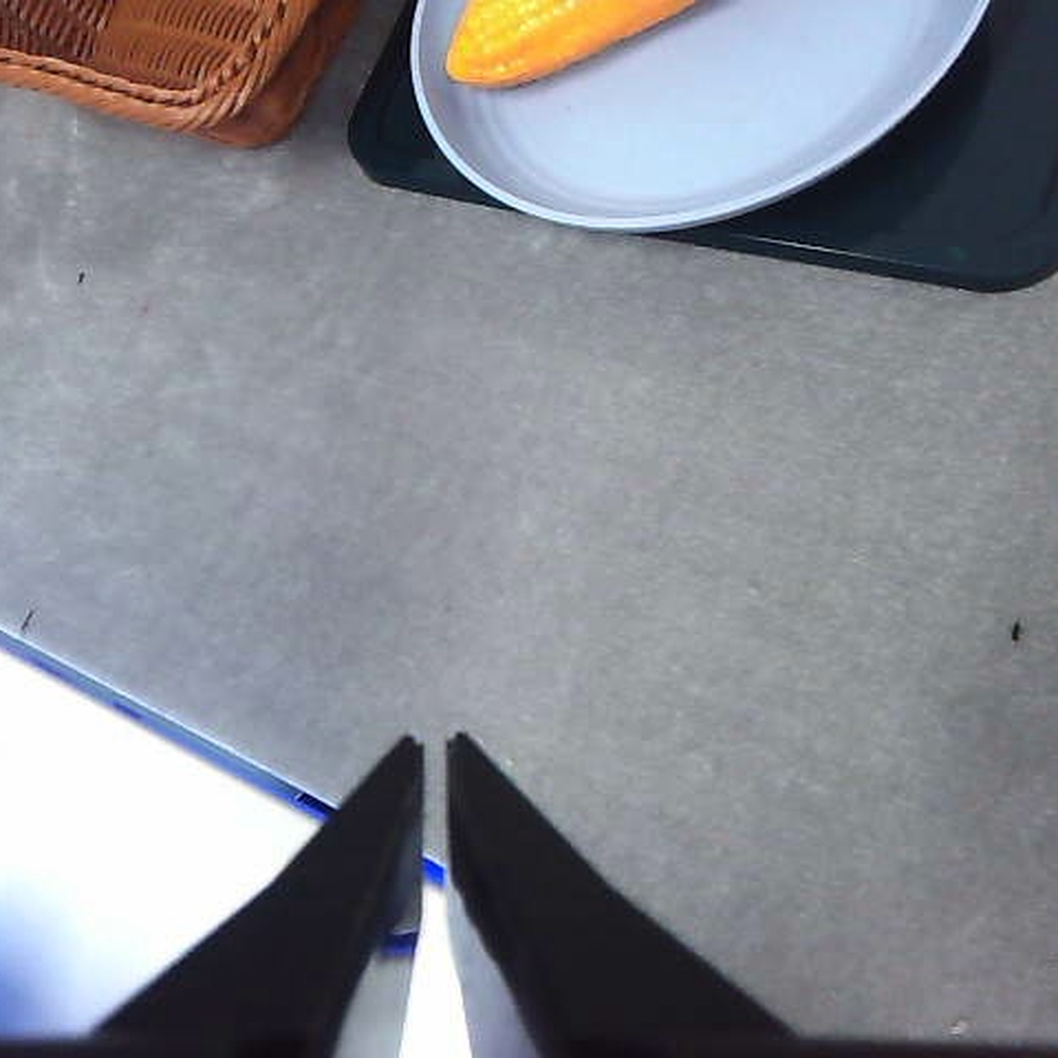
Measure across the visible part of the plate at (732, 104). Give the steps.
Physical span ≈ 16.4 cm
Opposite edges: (424, 115), (904, 115)
Apparent span = 904 − 424 = 480 px
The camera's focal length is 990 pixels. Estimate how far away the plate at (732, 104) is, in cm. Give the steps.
Depth = focal length × physical span ÷ apparent span = 990 × 16.4 ÷ 480 = 33.8 cm
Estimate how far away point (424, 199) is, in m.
0.391
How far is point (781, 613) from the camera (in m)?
0.294
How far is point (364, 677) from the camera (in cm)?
33.7
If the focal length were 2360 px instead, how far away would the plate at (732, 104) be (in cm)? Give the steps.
Depth = focal length × physical span ÷ apparent span = 2360 × 16.4 ÷ 480 = 80.6 cm
